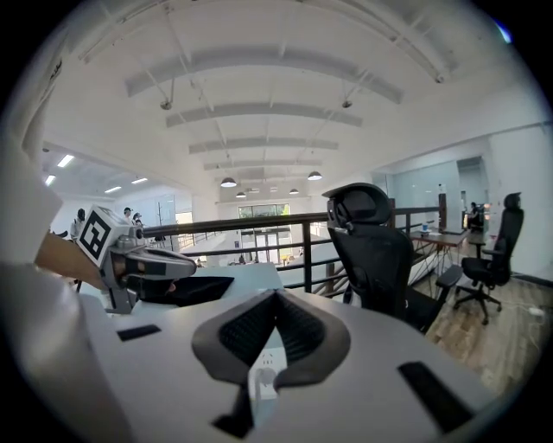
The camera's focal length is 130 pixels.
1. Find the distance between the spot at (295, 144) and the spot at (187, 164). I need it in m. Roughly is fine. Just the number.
4.0
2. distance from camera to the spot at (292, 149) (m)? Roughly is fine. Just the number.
4.5
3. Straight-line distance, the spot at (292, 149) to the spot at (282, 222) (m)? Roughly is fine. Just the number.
4.6
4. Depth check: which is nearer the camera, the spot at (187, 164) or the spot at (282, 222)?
spot at (282, 222)
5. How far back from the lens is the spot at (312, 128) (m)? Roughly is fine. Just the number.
3.6
